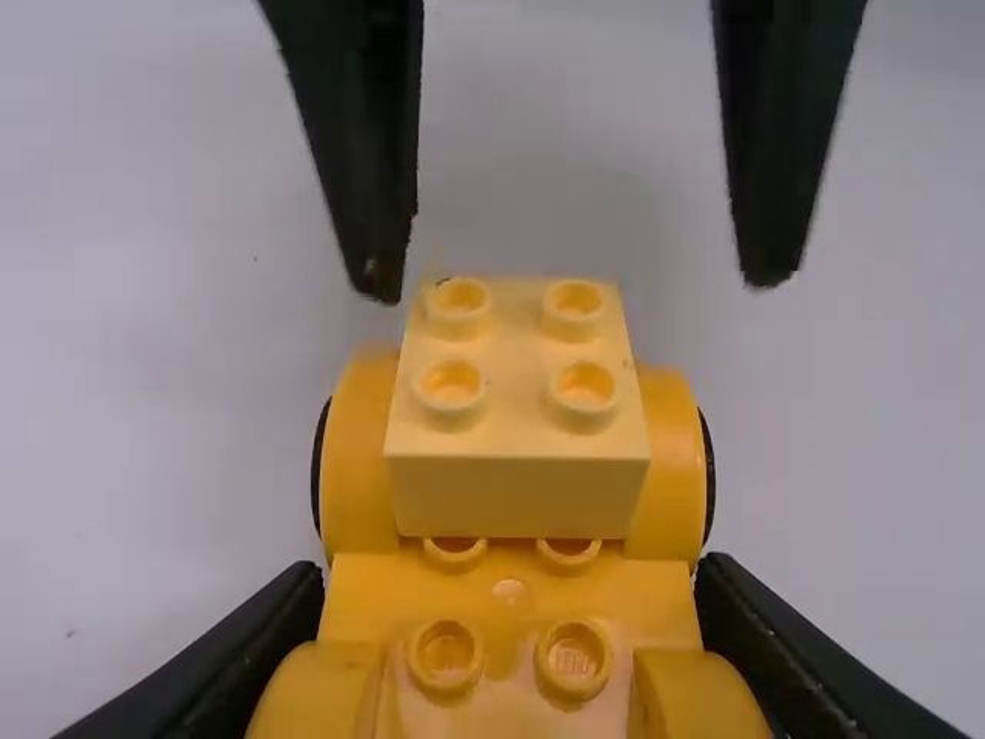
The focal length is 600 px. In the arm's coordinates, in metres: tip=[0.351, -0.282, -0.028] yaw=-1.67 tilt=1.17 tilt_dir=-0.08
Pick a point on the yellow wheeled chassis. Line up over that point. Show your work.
Yellow wheeled chassis: at (508, 596)
Where the gripper would land: (508, 593)
Error right in the picture ≈ 0.001 m
Error up in the picture ≈ -0.007 m
Picture right, in the arm's axes = (cos(yaw), sin(yaw)) = (cos(-1.67), sin(-1.67)) = (-0.099, -0.995)
Picture up, in the arm's axes = (-sin(yaw), cos(yaw)) = (0.995, -0.099)
Move = error right × picture right + error up × picture up = 0.001 × (-0.099, -0.995) + (-0.007) × (0.995, -0.099) = (-0.007, 0.000) m
Target = tip + move = (0.351, -0.282) + (-0.007, 0.000) = (0.344, -0.282) m
Length of the move = √((-0.007)² + 0.000²) = 0.007 m
Already lined up (within 0.02 m)? 0.007 < 0.02, so yes
